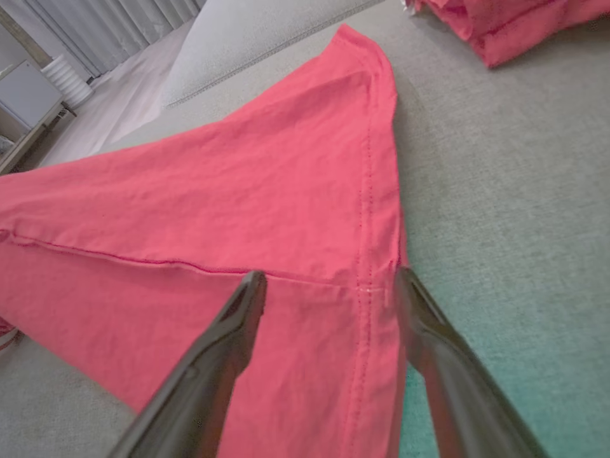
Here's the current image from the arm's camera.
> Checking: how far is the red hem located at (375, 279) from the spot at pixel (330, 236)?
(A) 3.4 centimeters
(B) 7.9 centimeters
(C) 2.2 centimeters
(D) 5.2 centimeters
(A)
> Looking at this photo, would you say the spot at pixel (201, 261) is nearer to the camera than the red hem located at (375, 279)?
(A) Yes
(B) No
(B)
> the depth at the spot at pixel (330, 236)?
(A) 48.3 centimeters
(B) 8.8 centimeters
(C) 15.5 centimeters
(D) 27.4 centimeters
(C)
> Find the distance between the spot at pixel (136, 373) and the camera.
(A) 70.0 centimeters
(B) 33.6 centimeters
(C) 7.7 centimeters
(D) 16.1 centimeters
(D)
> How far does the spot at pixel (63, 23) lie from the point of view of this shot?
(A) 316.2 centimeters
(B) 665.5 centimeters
(A)
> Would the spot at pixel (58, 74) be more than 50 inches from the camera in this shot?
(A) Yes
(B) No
(A)
